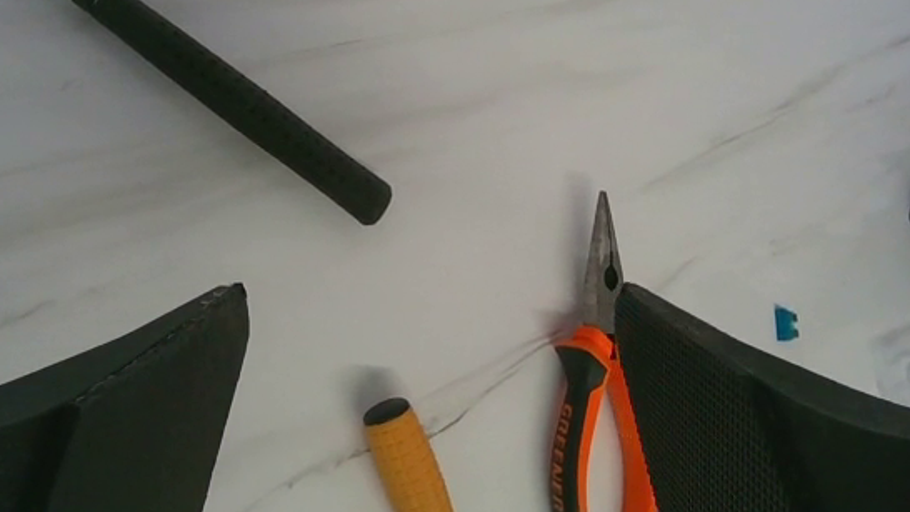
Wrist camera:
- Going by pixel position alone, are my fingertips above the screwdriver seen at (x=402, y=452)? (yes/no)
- Yes
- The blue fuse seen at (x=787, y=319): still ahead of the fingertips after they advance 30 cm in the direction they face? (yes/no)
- No
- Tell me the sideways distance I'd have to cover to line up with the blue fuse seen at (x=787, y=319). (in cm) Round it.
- Right by 22 cm
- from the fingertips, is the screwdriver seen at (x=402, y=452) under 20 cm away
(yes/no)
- Yes
